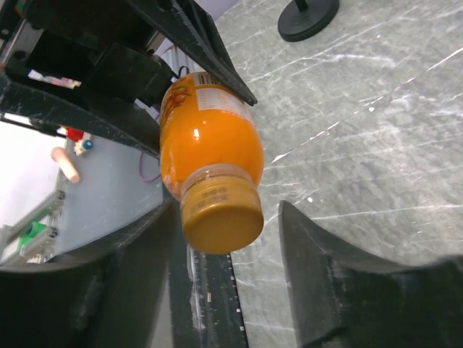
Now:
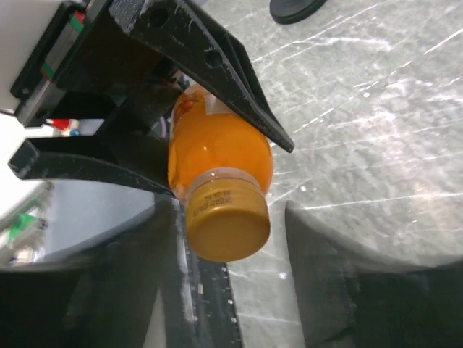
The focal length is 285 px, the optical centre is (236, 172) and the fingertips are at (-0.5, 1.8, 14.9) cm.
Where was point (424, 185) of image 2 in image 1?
[428, 197]
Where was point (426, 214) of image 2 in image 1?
[430, 225]
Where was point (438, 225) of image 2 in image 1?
[442, 235]
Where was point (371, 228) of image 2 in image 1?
[377, 239]
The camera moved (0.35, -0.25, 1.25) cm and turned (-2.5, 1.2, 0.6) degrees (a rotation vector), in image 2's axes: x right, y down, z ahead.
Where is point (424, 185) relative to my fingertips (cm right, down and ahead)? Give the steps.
Match in image 1: (428, 197)
Lens distortion: small
With the camera's turn undone = (428, 197) rotated by (2.5, -1.2, -0.6) degrees = (419, 182)
Disparity in x = 419 - 424 = -5 px, too small to triangulate
Depth: about 28.1 cm
Right of the camera: about 18.7 cm
Down from the camera: about 1.3 cm
Offset = (right, down, depth) - fingertips = (18.7, 1.3, 28.1) - (-0.5, 1.8, 14.9) = (19.2, -0.5, 13.2) cm
Between the fingers? no
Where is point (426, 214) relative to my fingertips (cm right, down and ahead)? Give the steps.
Match in image 1: (430, 225)
Lens distortion: small
With the camera's turn undone = (430, 225) rotated by (2.5, -1.2, -0.6) degrees = (421, 210)
Disparity in x = 421 - 426 = -5 px, too small to triangulate
Depth: about 27.1 cm
Right of the camera: about 18.3 cm
Down from the camera: about 4.1 cm
Offset = (right, down, depth) - fingertips = (18.3, 4.1, 27.1) - (-0.5, 1.8, 14.9) = (18.8, 2.3, 12.2) cm
Between the fingers? no
